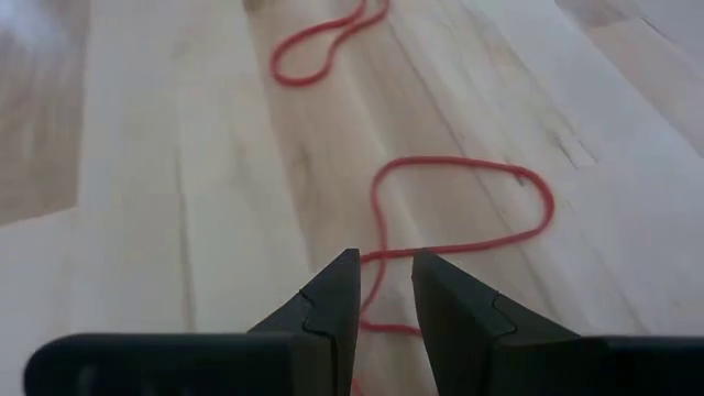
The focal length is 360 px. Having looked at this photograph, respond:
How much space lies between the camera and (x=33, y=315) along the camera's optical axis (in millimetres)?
128

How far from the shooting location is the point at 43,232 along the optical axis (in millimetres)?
143

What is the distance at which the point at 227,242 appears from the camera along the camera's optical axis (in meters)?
0.140

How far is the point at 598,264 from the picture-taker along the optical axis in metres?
0.134

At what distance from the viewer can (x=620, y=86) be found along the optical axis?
17.7 cm

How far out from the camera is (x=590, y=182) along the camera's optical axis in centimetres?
15.1

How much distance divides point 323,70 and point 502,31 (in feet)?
0.337

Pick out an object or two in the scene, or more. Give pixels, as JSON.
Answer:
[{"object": "red rubber band", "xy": [462, 209]}]

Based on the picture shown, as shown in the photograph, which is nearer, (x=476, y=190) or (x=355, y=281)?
(x=355, y=281)

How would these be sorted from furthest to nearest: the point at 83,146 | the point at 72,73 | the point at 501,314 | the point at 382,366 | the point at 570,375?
the point at 72,73 → the point at 83,146 → the point at 382,366 → the point at 501,314 → the point at 570,375

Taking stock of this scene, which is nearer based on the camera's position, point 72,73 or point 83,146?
point 83,146

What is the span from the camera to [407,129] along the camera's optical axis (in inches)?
6.52

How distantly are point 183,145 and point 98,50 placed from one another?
9.1cm

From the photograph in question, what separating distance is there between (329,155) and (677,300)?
0.466 feet

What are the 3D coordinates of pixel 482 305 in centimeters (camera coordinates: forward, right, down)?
(7.0, 2.5, 2.0)

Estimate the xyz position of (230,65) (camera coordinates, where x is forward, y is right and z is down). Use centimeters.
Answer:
(18.8, -6.5, -7.2)

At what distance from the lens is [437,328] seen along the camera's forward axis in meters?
0.085

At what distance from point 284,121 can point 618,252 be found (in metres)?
0.150
